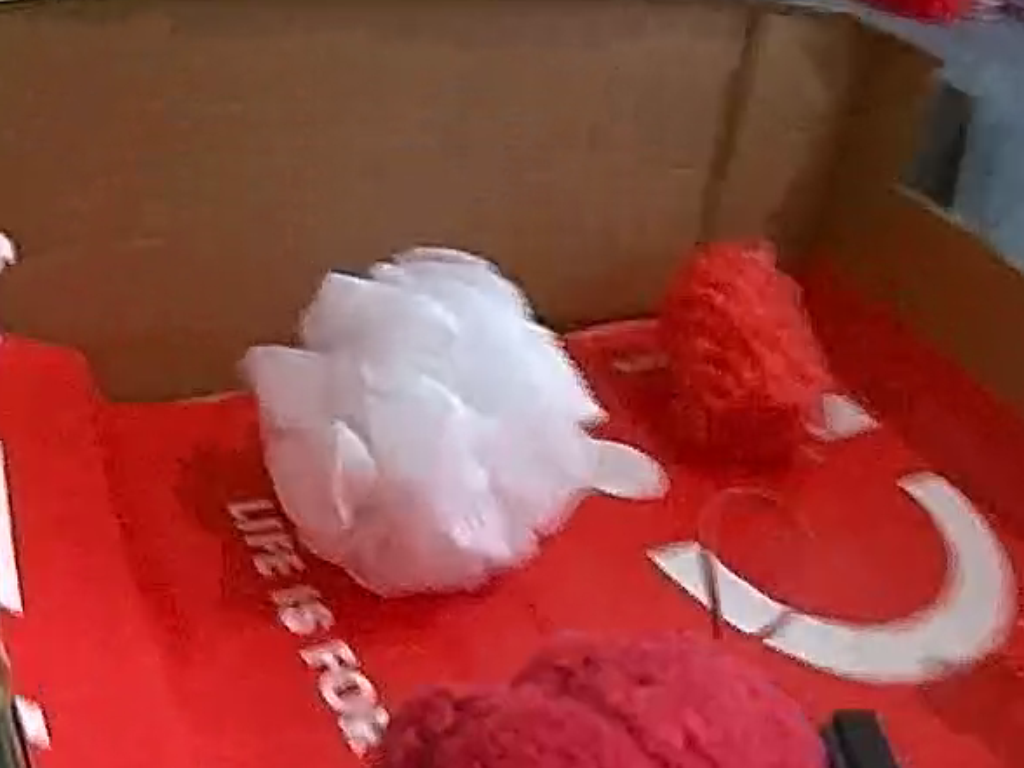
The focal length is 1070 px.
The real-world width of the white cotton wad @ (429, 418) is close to 8.9 cm.
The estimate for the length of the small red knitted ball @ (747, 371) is 8.0 cm.
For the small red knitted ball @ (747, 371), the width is 5.4 cm.
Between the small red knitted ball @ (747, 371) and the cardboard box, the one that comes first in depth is the cardboard box.
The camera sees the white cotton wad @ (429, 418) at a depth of 26.4 cm.
